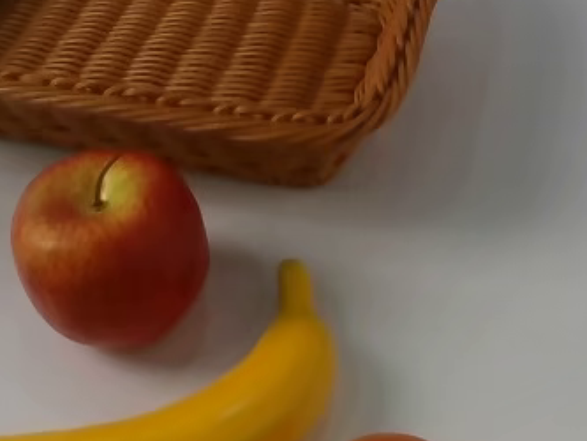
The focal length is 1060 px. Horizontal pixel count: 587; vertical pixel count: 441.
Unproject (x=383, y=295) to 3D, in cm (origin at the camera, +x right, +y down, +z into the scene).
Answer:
(3.9, 3.2, 45.9)

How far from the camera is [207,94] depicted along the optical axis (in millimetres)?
530

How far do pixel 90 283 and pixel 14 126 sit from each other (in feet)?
0.47

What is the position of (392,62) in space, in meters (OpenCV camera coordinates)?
(0.043, -0.068, 0.461)

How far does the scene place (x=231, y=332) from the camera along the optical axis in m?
0.45

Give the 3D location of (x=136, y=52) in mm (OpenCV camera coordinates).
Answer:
(-82, -88, 555)

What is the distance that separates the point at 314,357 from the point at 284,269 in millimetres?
56

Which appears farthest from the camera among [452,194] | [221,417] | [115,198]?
[452,194]

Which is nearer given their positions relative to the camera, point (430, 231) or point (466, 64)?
point (430, 231)

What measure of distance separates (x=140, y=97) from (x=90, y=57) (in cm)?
11.1

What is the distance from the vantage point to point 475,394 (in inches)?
16.67

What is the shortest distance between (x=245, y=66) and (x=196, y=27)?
43mm

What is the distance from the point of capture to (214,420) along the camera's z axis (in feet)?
1.26

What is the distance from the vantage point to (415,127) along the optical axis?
528 millimetres

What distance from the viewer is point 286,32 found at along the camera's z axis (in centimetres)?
56.4

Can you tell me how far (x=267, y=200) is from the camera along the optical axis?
50.0cm

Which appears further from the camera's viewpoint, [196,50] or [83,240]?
[196,50]

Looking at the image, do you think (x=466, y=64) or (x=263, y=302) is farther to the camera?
(x=466, y=64)

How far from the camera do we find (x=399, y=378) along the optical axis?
43.0 cm

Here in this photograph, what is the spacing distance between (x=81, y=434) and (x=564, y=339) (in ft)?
0.65

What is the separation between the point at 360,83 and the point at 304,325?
15.1 cm

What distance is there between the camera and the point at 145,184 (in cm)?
41.8

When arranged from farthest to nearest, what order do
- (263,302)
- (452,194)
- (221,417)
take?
(452,194)
(263,302)
(221,417)
